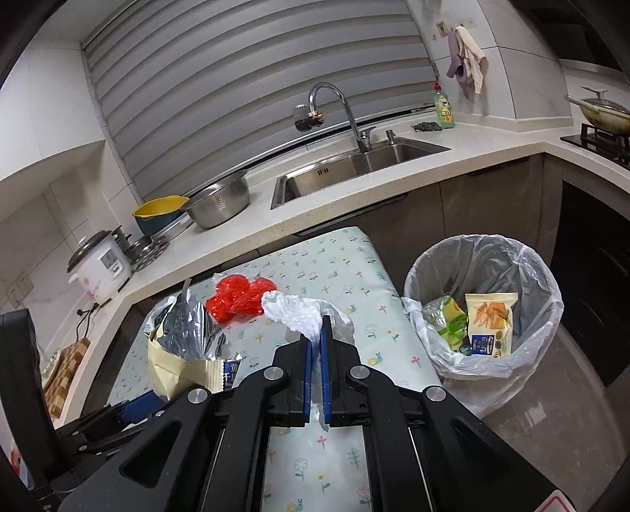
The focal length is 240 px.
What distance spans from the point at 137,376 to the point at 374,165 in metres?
1.071

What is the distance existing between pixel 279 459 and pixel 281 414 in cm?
21.6

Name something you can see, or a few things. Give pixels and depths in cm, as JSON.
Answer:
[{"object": "counter", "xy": [354, 196], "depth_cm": 54.5}, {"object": "lined bin", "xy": [482, 252], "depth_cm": 36.3}, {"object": "white paper towel", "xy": [293, 315], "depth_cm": 12.9}]

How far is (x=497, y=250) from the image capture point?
34.4cm

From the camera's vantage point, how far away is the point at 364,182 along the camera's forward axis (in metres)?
0.579

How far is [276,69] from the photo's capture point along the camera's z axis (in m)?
0.807

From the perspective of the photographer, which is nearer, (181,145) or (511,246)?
(511,246)

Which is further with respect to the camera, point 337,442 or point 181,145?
point 181,145

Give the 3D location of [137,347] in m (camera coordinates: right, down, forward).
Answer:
(-0.480, 0.221, 0.498)

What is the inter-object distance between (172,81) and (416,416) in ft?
4.363

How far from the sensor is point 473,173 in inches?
21.31

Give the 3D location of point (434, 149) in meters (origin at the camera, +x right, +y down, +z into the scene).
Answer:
(0.377, -0.370, 0.656)

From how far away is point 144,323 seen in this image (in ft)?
1.925

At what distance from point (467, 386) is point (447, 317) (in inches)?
6.01

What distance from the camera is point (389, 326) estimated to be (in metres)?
0.300

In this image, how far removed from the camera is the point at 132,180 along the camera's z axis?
0.972 metres

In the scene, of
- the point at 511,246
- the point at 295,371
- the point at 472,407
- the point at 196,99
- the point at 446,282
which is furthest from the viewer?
the point at 196,99

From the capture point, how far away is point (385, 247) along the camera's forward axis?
2.098 feet
